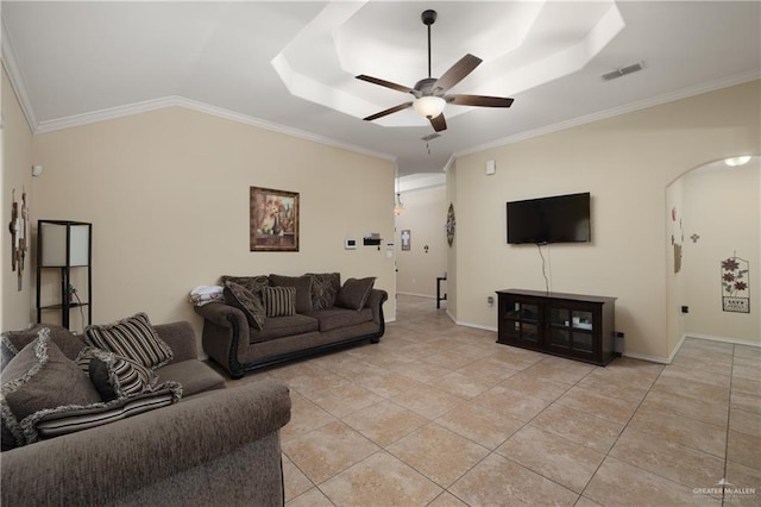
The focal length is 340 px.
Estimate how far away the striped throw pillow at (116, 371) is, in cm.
148.4
